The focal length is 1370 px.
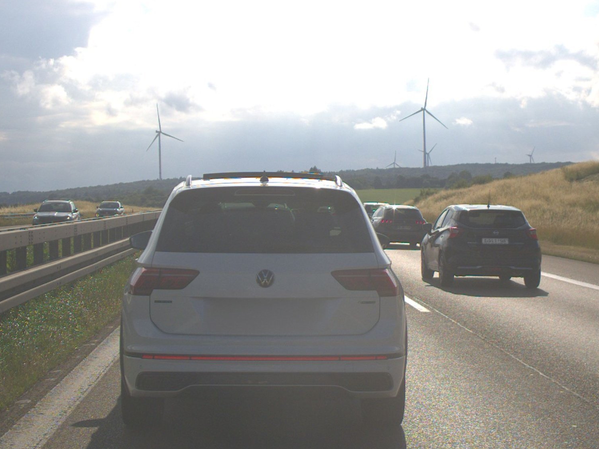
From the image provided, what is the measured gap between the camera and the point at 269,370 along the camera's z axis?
781 cm

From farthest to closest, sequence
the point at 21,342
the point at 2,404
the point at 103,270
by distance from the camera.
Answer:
the point at 103,270
the point at 21,342
the point at 2,404

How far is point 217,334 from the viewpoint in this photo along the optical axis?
25.9 ft

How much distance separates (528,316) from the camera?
18.3 metres

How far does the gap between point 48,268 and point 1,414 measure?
6847 mm

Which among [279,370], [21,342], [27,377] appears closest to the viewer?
[279,370]

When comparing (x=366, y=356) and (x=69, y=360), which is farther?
(x=69, y=360)

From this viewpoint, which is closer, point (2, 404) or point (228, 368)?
point (228, 368)

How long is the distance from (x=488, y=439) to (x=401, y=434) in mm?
600

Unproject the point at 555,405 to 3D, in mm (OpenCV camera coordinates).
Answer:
(1897, 1330, 10205)

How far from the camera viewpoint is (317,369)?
7861mm

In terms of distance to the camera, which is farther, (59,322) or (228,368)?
(59,322)

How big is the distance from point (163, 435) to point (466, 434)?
201cm

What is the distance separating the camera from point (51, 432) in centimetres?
890

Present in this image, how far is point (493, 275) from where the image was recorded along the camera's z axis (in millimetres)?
23978

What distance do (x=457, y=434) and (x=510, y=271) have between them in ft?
48.3

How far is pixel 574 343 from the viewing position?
1480 centimetres

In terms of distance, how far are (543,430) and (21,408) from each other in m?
3.76

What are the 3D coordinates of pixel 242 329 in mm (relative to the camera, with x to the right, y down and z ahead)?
(-342, 621, 8161)

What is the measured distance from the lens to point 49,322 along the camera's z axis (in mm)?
13276

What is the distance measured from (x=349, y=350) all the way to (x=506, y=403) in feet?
8.28

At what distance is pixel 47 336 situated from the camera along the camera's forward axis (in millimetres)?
12784

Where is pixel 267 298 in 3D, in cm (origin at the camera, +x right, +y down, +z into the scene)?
(-19, 44, 826)
